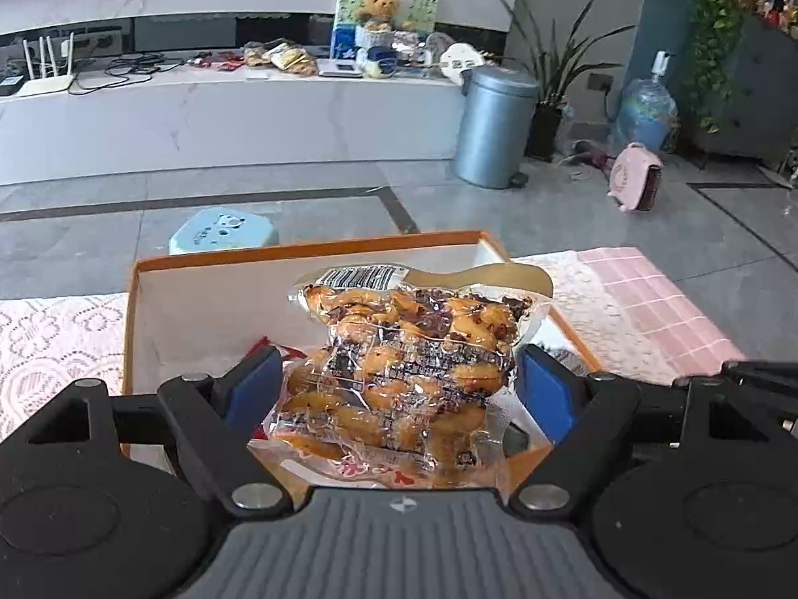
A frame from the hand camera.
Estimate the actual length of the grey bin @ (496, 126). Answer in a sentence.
It comes to about 0.4 m.

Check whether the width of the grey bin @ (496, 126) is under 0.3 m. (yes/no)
Yes

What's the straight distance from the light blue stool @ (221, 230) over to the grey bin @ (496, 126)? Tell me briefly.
About 1.0 m.

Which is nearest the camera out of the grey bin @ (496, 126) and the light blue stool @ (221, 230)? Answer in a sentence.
The light blue stool is nearer the lens.

